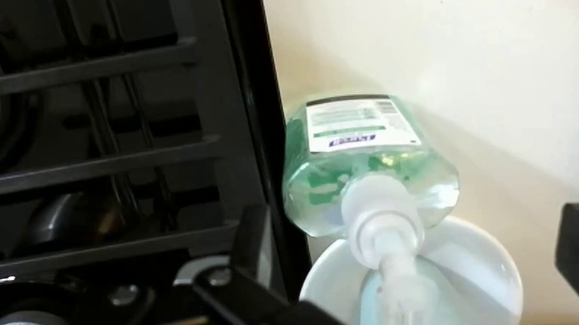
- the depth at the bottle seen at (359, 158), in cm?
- Looks like 21.5 cm.
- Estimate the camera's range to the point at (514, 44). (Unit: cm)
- The depth is 29.3 cm.
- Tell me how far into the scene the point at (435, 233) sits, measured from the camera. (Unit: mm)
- Roughly 316 mm.
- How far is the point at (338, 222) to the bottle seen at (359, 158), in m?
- Straight line: 0.030 m.
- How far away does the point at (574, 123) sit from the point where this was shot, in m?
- 0.308 m.
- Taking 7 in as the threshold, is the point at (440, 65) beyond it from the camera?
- yes
